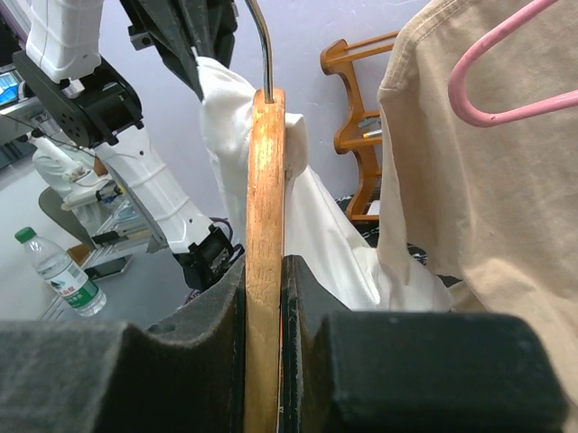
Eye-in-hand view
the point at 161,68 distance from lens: 0.735 m
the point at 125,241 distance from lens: 1.036 m
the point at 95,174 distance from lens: 1.398 m
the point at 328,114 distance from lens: 0.752 m
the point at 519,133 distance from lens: 0.254 m
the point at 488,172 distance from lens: 0.274 m
